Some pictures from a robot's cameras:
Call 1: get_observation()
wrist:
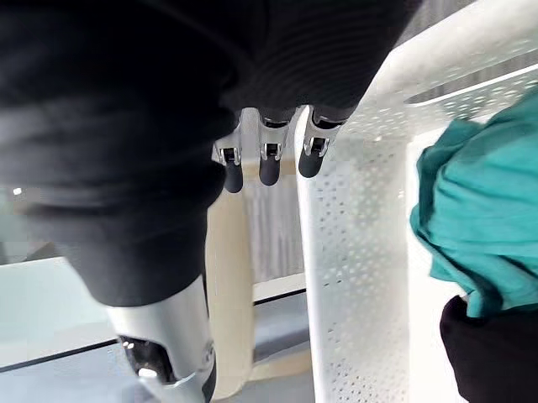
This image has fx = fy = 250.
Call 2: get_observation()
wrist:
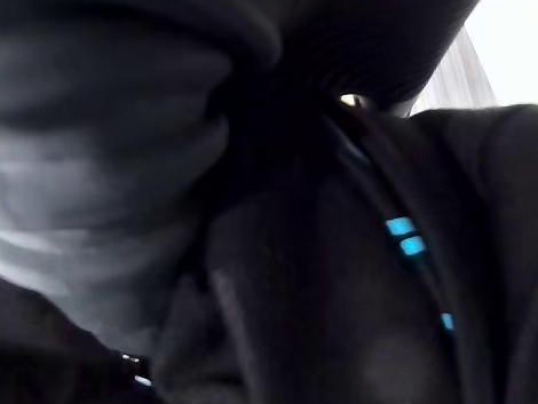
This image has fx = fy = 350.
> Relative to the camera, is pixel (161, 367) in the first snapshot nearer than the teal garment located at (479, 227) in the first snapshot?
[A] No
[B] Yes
B
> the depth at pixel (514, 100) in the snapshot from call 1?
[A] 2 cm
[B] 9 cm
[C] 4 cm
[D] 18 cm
D
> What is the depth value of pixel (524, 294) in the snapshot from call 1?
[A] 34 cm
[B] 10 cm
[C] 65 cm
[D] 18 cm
D
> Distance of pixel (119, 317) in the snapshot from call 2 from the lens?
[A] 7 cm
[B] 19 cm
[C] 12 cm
A
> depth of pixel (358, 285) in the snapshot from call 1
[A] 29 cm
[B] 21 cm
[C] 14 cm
A
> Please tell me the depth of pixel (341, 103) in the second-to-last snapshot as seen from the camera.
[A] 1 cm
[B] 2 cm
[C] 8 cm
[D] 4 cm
C
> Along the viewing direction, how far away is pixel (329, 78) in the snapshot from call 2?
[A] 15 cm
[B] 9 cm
B
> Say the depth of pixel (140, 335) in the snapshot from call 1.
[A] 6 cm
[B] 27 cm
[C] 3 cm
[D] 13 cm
A
